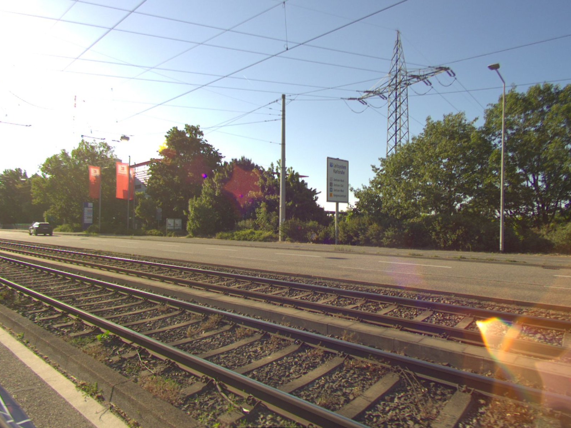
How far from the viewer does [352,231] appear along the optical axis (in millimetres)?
23756

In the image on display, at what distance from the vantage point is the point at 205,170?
44.2 m

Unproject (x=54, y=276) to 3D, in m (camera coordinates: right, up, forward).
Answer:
(-6.88, -1.81, 10.48)

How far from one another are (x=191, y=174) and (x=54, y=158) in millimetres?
24272

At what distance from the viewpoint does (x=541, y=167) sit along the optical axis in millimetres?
21844

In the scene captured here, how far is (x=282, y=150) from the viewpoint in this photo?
92.5 ft

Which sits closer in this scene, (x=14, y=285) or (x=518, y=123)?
(x=14, y=285)

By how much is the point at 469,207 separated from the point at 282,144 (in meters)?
16.7

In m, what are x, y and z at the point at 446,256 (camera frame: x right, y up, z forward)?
(7.50, -1.93, 16.76)

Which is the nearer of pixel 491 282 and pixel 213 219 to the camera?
pixel 491 282

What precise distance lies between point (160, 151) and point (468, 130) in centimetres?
3560

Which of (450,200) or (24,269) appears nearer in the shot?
(24,269)

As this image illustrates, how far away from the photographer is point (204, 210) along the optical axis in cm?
3407

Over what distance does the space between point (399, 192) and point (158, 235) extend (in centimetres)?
2584

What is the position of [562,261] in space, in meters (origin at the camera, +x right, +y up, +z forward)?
(11.04, -1.85, 14.47)

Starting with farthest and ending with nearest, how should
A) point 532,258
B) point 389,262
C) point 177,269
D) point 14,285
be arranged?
1. point 532,258
2. point 389,262
3. point 177,269
4. point 14,285

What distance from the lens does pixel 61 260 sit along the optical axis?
1475cm

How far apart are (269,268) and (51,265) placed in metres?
8.04

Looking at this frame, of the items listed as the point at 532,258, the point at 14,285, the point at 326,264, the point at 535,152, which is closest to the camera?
the point at 14,285

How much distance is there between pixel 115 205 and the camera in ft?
195

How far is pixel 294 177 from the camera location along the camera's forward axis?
37728mm

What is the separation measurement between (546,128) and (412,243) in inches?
526

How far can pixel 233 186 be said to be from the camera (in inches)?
1495
